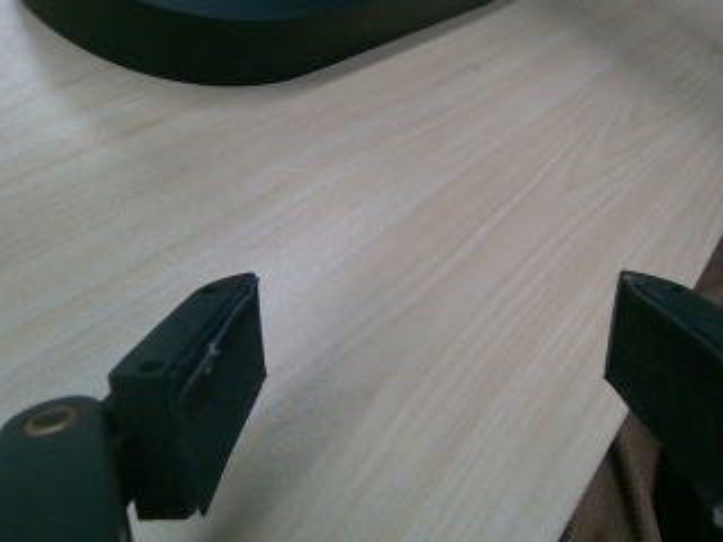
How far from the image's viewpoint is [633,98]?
0.282 meters

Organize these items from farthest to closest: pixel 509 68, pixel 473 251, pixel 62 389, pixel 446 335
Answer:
pixel 509 68 > pixel 473 251 > pixel 446 335 > pixel 62 389

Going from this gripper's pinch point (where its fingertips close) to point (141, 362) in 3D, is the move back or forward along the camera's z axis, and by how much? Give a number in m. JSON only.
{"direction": "back", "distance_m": 0.044}

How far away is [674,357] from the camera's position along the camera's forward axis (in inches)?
2.93

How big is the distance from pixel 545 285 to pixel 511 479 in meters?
0.077

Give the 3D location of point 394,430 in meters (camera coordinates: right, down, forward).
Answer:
(0.010, 0.047, 0.145)

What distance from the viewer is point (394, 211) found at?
0.619 feet

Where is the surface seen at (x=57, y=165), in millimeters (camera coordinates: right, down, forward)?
(-96, -33, 160)

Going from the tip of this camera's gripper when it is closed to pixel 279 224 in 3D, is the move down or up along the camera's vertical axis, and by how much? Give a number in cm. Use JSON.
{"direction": "up", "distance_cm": 2.4}

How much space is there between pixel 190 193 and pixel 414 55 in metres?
0.138

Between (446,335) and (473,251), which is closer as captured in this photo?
(446,335)

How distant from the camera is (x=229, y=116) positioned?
0.190m

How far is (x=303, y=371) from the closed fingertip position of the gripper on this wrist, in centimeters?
5.3

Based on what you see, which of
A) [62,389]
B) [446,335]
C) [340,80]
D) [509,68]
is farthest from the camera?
[509,68]

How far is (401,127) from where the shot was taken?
213 mm

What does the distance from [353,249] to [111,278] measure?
76mm

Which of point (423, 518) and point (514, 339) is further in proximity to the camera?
point (514, 339)

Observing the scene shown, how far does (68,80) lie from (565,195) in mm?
204

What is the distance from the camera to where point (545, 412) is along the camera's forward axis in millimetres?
161

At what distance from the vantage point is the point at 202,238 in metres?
0.161

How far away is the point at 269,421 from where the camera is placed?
13.8 cm

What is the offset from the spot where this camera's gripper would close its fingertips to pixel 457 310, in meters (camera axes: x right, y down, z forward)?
(0.018, 0.006, 0.060)

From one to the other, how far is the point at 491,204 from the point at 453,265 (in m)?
0.040

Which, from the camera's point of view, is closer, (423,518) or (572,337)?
(423,518)

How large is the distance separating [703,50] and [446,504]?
38.6 cm

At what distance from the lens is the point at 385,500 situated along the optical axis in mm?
135

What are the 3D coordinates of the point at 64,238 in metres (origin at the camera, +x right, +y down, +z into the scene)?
(-0.087, -0.010, 0.149)
